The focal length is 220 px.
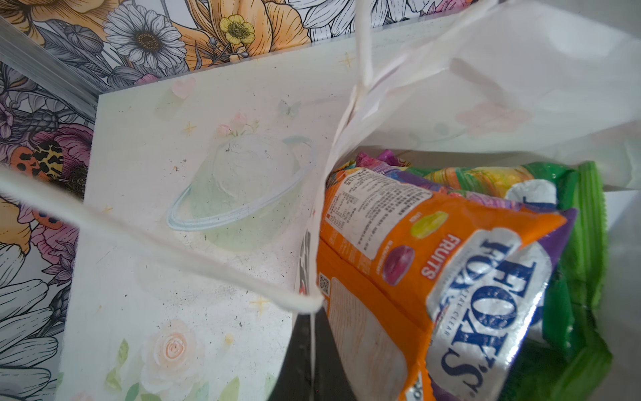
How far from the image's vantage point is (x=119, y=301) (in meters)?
0.354

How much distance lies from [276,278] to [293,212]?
0.318 ft

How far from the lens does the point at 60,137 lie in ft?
1.439

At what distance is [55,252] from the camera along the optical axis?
0.397 meters

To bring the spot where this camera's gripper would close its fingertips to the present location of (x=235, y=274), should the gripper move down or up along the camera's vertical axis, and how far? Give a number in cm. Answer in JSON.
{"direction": "down", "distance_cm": 6.4}

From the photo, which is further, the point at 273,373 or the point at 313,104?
the point at 313,104

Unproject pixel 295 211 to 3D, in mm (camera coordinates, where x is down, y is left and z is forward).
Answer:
(27, 30, 365)

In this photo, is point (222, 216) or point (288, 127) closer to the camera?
point (222, 216)

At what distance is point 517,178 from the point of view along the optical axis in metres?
0.141

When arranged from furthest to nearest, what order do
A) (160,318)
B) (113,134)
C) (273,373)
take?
(113,134) > (160,318) > (273,373)

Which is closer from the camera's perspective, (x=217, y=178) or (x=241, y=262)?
(x=241, y=262)

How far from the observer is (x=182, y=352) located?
32.4 centimetres

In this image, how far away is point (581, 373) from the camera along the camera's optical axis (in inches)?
5.08

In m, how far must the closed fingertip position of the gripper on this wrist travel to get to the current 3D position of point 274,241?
0.268

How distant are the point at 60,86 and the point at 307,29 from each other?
0.498m

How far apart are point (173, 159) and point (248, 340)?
12.44 inches

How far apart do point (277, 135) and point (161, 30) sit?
28.0 cm

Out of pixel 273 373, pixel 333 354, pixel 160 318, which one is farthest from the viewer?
pixel 160 318

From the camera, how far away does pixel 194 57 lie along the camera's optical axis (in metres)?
0.472

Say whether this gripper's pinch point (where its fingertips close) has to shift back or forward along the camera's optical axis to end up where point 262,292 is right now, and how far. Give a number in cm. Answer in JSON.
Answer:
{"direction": "forward", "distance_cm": 23.7}

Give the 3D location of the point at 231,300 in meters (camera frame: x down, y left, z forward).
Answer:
(0.149, 0.123, 0.337)

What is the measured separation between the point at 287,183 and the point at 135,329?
30.8 centimetres

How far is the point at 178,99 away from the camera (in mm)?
454

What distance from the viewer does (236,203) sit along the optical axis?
379mm

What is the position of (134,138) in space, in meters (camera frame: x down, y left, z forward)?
(-0.099, 0.347, 0.438)

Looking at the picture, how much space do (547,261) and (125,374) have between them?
0.490m

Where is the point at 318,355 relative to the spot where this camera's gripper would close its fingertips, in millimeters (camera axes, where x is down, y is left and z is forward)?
(-4, -3, -24)
